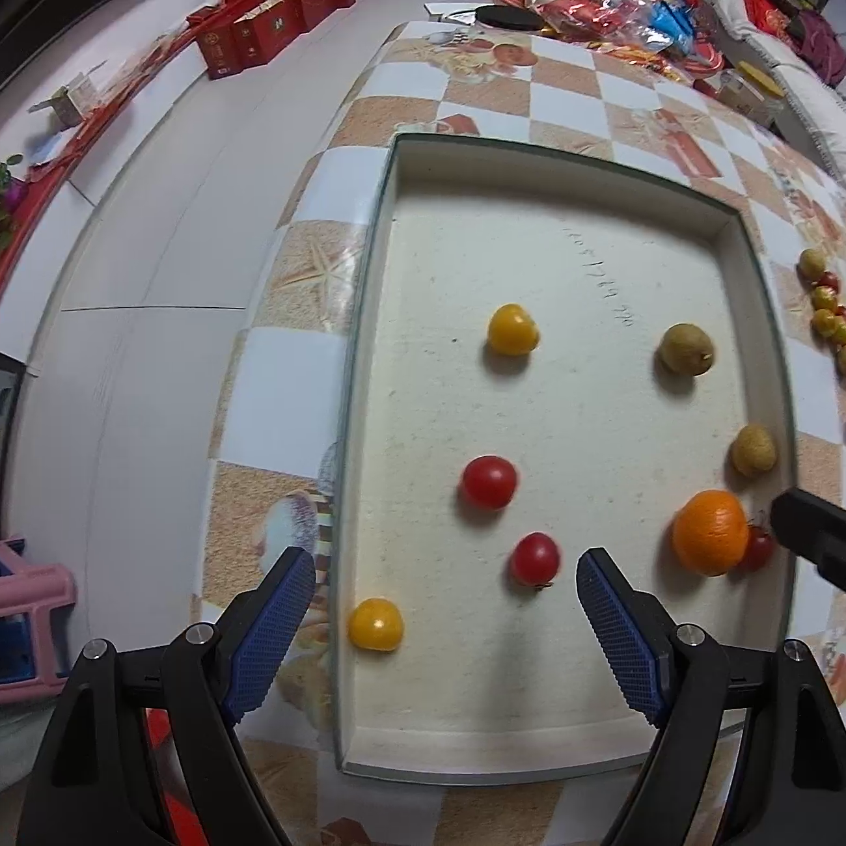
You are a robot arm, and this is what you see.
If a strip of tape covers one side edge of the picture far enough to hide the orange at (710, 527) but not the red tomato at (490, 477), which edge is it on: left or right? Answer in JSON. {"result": "right"}
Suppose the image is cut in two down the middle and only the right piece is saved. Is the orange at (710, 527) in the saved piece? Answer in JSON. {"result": "yes"}
